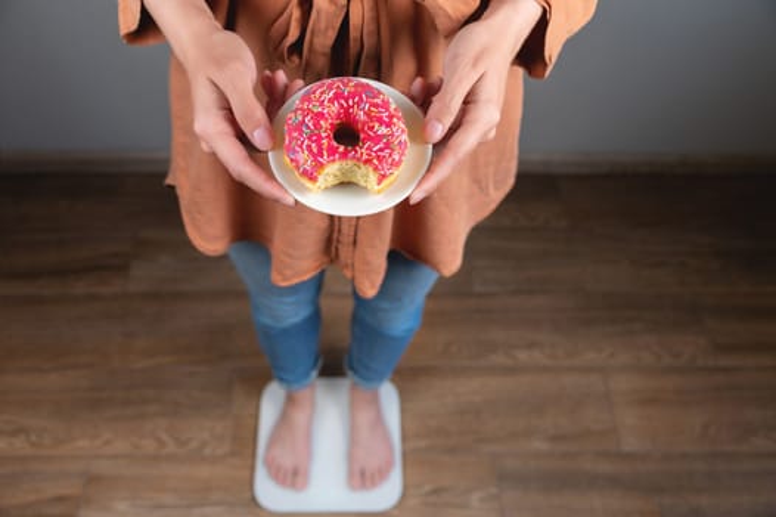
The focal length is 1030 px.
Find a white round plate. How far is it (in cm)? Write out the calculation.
Pixel: (350, 191)
Opposite edges: (278, 180), (430, 151)
Size in pixels = √((430 - 278)² + (180 - 151)²) = 155 px
Actual size ≈ 11.6 cm
Distance from the camera = focal length × actual size / size in pixels = 1030 × 11.6 / 155 = 77.1 cm
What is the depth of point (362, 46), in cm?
77.6
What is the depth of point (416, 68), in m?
0.784
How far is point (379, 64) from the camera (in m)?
0.790
